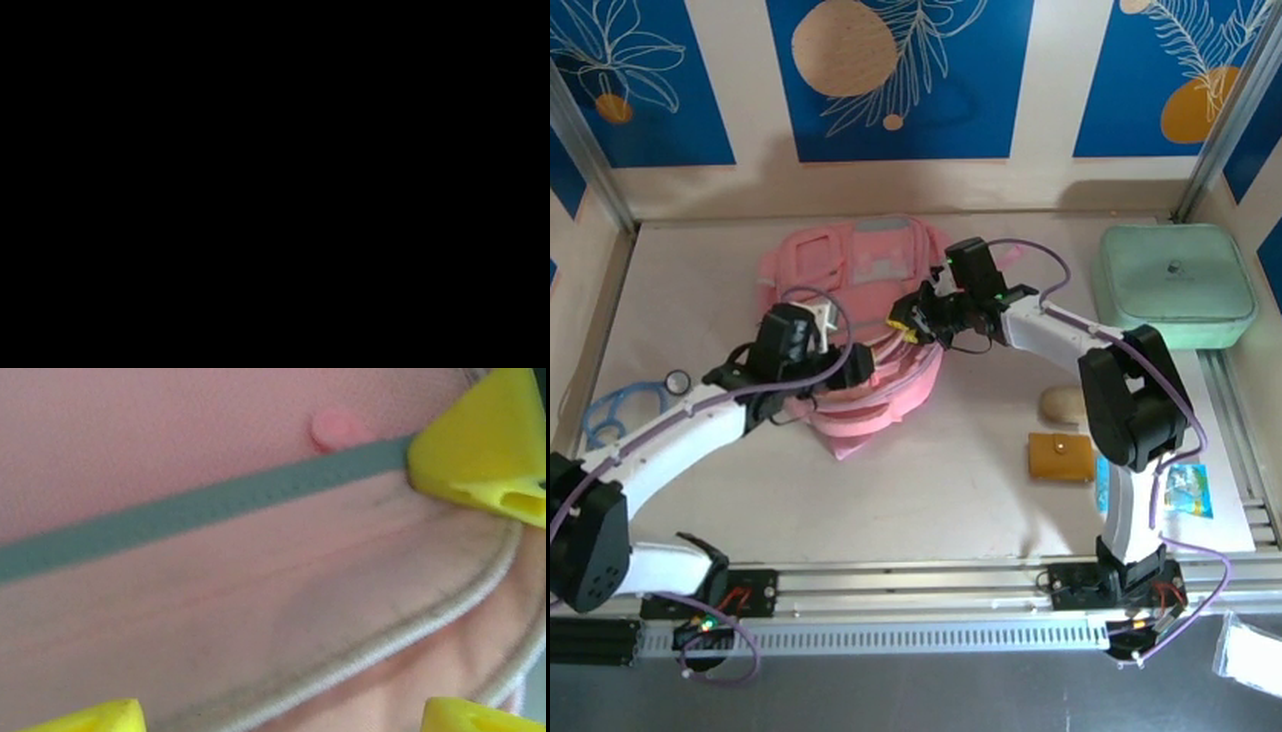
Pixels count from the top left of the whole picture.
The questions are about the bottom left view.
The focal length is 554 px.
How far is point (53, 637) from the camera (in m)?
0.128
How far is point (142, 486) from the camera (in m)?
0.153
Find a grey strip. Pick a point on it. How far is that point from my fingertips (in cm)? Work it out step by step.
Where the fingertips would meet: pixel (283, 727), depth ≈ 9.4 cm
Grey strip: pixel (107, 538), depth ≈ 13.7 cm
Ahead = object depth - fingertip depth = 13.7 - 9.4 = 4.3 cm
Right of the fingertips ≈ -4.3 cm
Down from the fingertips ≈ -3.1 cm
Total distance = √(ahead² + right² + down²) = √(4.3² + (-4.3)² + (-3.1)²) = 6.8 cm
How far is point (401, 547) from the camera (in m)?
0.140
